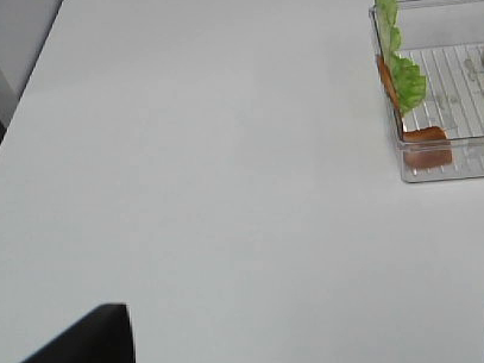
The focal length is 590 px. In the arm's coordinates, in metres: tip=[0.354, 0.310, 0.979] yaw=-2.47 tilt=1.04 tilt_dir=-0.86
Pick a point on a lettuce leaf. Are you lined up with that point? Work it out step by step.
Lettuce leaf: at (395, 47)
Where the gripper would land if it went straight down: below the image
Error right in the image: about 0.061 m
Error up in the image: about 0.332 m
Image right, in the arm's axes = (cos(yaw), sin(yaw)) = (cos(-2.47), sin(-2.47)) = (-0.783, -0.622)
Image up, in the arm's axes = (-sin(yaw), cos(yaw)) = (0.622, -0.783)
Move = error right * image right + error up * image up = 0.061 * (-0.783, -0.622) + 0.332 * (0.622, -0.783) = (0.159, -0.298) m
Target = tip + move = (0.354, 0.310) + (0.159, -0.298) = (0.513, 0.012) m
Distance to move = sqrt(0.159^2 + (-0.298)^2) = 0.338 m
Lined up (within 0.02 m)? 0.338 >= 0.02, so no
